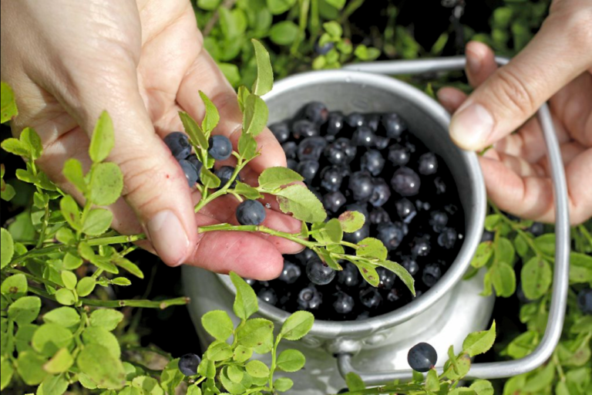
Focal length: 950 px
1. For my lab report, what is the width of the bucket handle at (560,239)?
A: 130 millimeters
B: 64 millimeters
A
2. How much distance separates the camera from the bucket handle at (560,239)?
A: 168 millimeters
B: 256 millimeters
C: 388 millimeters
D: 111 millimeters
C
